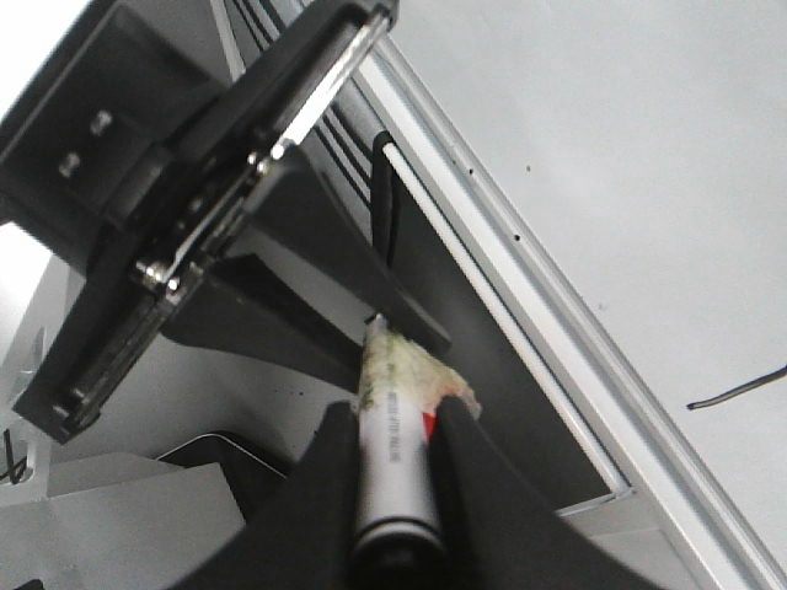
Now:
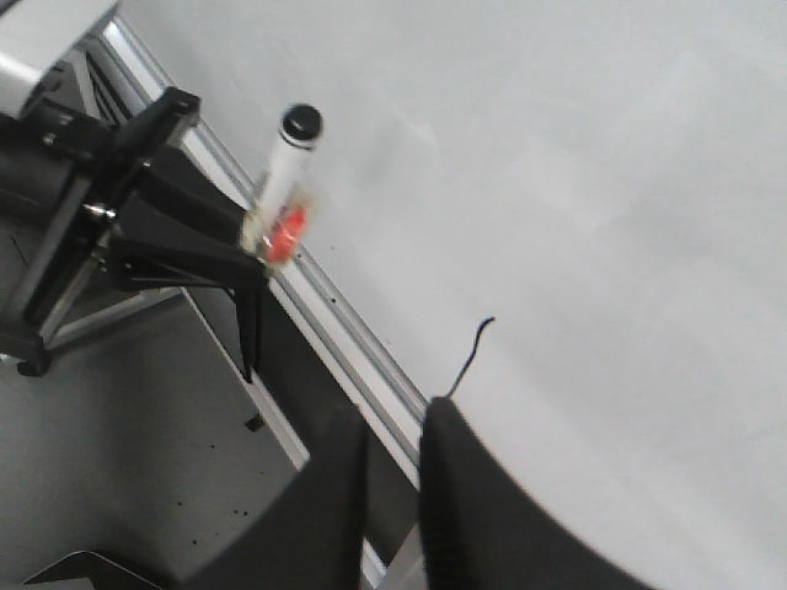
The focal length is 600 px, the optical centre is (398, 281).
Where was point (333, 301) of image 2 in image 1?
[517, 239]
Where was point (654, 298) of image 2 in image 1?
out of view
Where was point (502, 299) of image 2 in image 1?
out of view
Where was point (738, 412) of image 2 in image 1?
out of view
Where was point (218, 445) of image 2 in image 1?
hidden
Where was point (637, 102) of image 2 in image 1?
out of view
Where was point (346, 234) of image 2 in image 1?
[562, 157]
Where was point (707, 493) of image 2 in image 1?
out of view
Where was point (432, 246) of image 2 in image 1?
[743, 197]
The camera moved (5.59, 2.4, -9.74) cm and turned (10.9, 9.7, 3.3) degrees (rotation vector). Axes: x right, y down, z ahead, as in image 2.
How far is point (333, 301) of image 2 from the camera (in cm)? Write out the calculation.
Same point in image 1: (517, 239)
Lens distortion: small
Corrected for the turn = (517, 239) rotated by (-10.9, -9.7, -3.3) degrees = (415, 350)
Parallax in x = 415 - 333 = 82 px
Pixels from centre = 415 - 398 = 17 px
Depth = (focal length * move right - pixels from centre * move ahead) / parallax = (600 * 5.59 - 17 * (-9.74)) / 82 = (3354 - (-165.58)) / 82 = 3519.58 / 82 = 42.9 cm
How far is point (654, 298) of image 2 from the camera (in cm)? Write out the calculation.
Same point in image 1: out of view, so can't triangulate
Estimated depth ≈ 21.3 cm
